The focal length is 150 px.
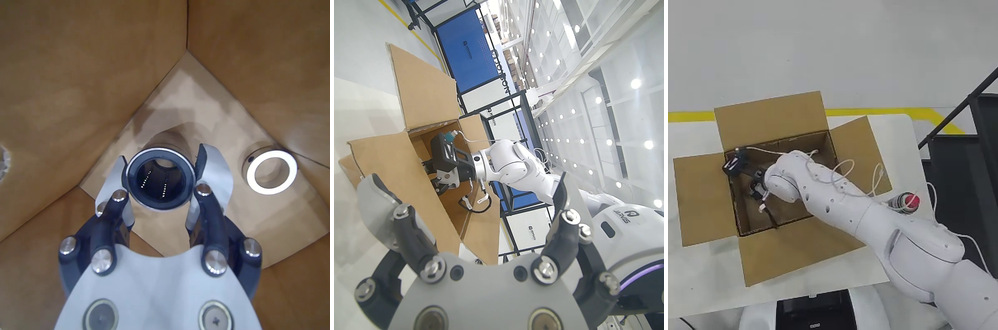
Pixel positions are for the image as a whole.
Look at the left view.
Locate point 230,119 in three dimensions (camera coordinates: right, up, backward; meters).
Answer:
(0.066, 0.046, -0.147)

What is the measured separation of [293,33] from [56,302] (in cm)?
24.6

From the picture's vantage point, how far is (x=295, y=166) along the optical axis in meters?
0.144

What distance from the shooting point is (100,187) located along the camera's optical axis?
0.656ft

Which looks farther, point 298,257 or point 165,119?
point 298,257

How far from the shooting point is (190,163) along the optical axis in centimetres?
9.2

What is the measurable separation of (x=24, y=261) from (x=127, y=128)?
0.528ft

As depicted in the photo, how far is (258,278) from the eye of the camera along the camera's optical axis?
62 mm

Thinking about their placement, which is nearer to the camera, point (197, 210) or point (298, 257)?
point (197, 210)

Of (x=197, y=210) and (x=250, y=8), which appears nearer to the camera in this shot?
(x=250, y=8)

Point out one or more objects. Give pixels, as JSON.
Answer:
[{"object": "upright cylindrical bearing", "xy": [160, 179]}]

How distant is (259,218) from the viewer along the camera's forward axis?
184mm

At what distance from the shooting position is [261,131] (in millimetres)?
147

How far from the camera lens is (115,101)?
0.329 ft

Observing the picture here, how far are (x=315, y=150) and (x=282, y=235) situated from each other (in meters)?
0.145

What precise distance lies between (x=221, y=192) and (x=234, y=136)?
0.087 meters

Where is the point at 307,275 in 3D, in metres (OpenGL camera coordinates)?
(0.181, -0.141, -0.172)

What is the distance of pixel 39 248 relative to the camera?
143mm
